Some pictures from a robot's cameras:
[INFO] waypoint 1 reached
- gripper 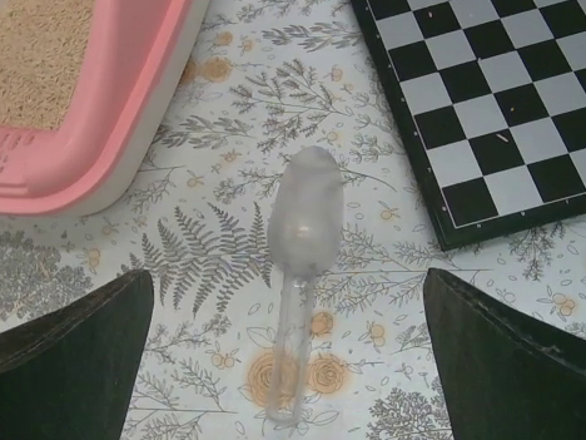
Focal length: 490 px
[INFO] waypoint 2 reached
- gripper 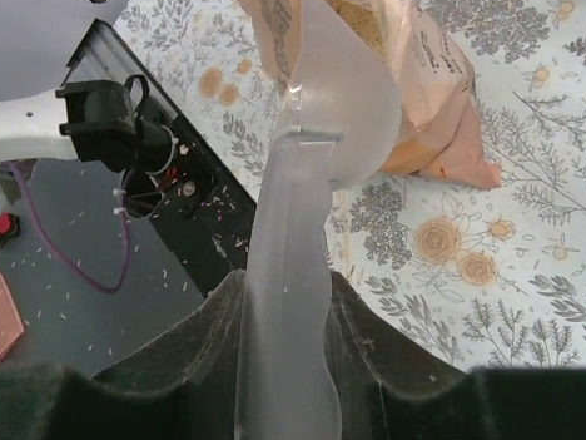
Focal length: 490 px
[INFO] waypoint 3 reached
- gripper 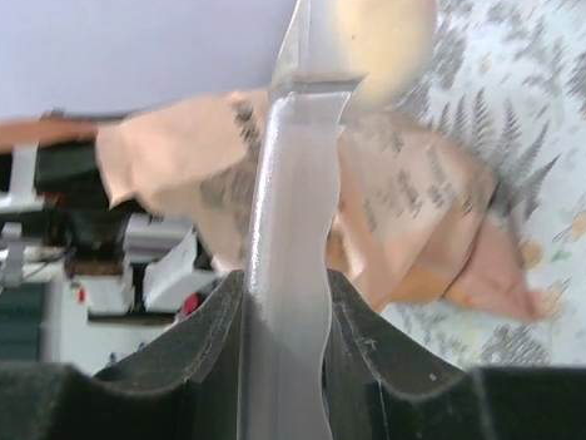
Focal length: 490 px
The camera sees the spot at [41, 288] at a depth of 275.3 centimetres.
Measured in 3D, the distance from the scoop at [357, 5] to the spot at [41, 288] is 302.1 centimetres.
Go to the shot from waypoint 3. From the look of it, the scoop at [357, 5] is 12.9 centimetres from the camera.
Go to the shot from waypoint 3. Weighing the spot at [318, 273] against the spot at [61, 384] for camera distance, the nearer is the spot at [61, 384].
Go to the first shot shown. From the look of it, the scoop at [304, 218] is 39.6 centimetres from the camera.
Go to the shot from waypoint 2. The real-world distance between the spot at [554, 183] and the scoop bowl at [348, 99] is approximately 29.1 centimetres.
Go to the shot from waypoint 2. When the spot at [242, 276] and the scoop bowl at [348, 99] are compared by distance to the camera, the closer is the spot at [242, 276].
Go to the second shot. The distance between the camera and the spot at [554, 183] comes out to 39.1 centimetres.
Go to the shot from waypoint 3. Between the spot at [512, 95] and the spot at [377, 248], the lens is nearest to the spot at [377, 248].
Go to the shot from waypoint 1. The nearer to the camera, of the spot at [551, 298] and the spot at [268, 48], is the spot at [551, 298].
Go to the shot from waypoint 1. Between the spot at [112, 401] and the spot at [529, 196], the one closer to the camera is the spot at [112, 401].
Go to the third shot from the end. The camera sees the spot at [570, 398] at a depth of 7.2 centimetres.
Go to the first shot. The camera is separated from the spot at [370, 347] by 38.2 centimetres.
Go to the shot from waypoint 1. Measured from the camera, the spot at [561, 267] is 38.5 centimetres away.
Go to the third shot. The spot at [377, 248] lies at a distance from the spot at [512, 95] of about 17.8 centimetres.
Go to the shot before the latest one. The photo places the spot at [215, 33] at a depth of 63.7 centimetres.
